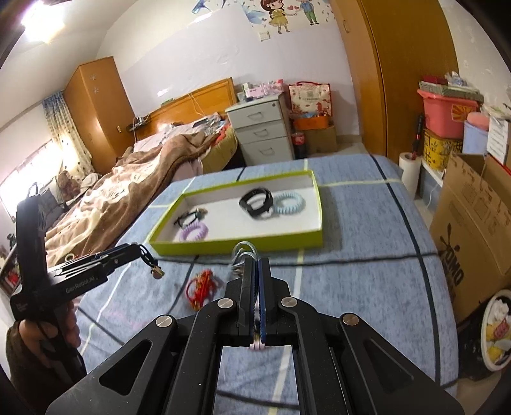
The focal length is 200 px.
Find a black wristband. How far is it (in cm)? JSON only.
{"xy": [268, 200], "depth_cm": 31.3}
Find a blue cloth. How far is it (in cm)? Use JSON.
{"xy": [366, 270], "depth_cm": 19.1}
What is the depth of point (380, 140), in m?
0.899
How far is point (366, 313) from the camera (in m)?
0.155
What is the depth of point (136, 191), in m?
0.781
